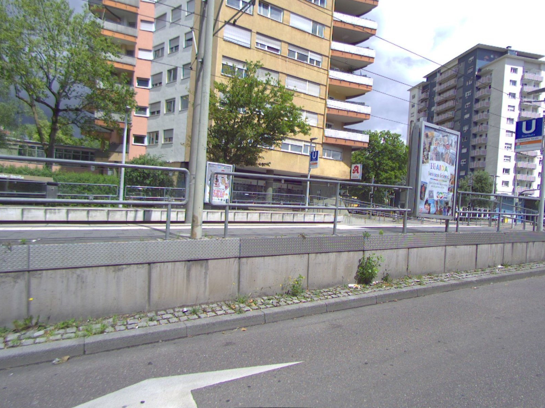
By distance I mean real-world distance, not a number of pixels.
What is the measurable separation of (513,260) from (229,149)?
19426 mm

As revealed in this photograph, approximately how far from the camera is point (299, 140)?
31.7m

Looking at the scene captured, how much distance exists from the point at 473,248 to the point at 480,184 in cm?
6229

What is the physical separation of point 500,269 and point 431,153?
3.17 m

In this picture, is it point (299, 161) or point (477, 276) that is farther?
point (299, 161)

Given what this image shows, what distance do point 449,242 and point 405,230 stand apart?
1.20 m

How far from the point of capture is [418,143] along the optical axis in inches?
263

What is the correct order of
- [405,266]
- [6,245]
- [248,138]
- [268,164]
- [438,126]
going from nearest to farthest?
[6,245]
[405,266]
[438,126]
[248,138]
[268,164]

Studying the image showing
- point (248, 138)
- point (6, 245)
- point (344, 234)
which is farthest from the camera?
point (248, 138)

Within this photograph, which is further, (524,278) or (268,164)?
(268,164)

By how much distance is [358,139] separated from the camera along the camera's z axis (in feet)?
110

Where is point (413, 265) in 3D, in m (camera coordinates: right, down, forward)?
(2.83, 1.19, 6.66)

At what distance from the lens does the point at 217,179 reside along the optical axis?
1613 cm

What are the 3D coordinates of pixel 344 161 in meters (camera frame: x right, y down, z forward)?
(7.42, -4.22, 34.34)

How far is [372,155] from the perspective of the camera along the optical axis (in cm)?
4265

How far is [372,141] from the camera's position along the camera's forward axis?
40.8 meters

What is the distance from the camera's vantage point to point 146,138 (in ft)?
111

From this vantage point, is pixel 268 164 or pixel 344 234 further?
pixel 268 164

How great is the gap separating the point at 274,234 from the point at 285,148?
2661 centimetres

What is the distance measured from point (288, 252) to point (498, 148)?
289ft

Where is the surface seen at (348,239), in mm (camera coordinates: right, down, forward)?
(1292, 584, 5691)

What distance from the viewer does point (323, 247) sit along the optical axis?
5.53m

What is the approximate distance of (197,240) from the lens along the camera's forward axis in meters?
4.41
